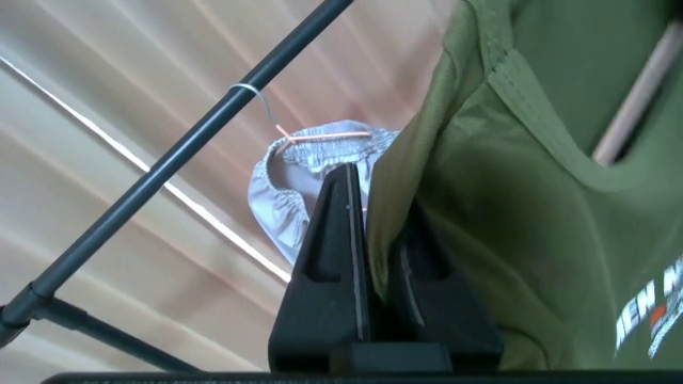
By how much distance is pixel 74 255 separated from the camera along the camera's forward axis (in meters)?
0.36

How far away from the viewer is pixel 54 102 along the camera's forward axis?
496 millimetres

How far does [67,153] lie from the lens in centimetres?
52.1

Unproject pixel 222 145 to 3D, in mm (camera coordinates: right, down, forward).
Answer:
(-199, -77, 600)

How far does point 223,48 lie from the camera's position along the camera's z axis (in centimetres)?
54.6

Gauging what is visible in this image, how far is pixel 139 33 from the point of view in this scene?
0.50 m

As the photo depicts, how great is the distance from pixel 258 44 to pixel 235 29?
4.1 centimetres

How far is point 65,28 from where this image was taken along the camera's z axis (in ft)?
1.55

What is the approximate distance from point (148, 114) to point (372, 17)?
1.333 ft

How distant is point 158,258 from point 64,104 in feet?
0.93

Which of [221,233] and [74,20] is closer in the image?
[74,20]

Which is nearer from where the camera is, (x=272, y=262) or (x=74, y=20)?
(x=74, y=20)

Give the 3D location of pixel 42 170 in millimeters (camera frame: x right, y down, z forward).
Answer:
(-444, -30, 516)

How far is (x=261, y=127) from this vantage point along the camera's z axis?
60.5 centimetres

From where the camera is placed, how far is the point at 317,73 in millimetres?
603

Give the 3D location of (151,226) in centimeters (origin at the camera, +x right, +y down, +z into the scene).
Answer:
(-32.1, 6.3, 59.3)

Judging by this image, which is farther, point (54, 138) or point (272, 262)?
point (272, 262)

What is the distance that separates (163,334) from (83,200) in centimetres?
30.2

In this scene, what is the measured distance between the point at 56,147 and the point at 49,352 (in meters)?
0.38

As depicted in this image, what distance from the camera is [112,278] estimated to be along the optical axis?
1.978ft

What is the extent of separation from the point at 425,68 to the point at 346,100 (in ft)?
0.57
